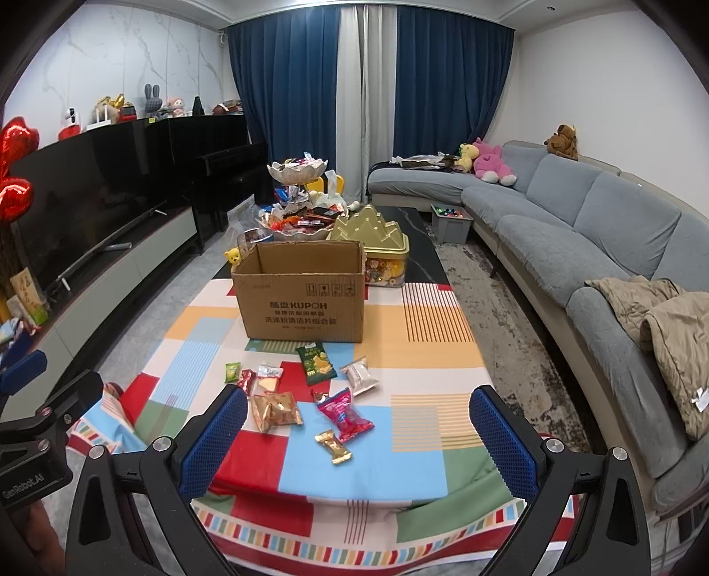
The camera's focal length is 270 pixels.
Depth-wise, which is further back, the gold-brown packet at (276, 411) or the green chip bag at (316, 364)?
the green chip bag
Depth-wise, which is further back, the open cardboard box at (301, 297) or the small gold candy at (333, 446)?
the open cardboard box
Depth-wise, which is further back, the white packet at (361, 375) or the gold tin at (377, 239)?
the gold tin
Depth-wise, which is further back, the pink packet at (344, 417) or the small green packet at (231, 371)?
the small green packet
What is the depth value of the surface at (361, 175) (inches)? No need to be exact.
102 inches
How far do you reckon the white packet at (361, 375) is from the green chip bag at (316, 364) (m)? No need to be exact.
0.09 meters
